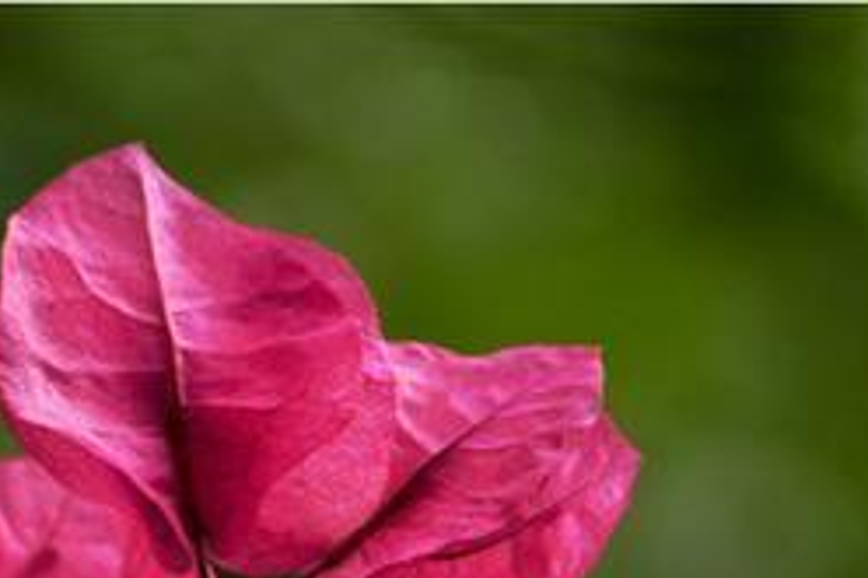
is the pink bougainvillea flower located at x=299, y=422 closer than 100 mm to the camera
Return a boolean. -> false
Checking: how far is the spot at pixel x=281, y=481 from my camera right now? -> 29.9 cm
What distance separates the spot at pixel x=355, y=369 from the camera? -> 29.8 cm
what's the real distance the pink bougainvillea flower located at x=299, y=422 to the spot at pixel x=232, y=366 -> 0.7 cm
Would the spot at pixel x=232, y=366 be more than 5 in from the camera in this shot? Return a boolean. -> true
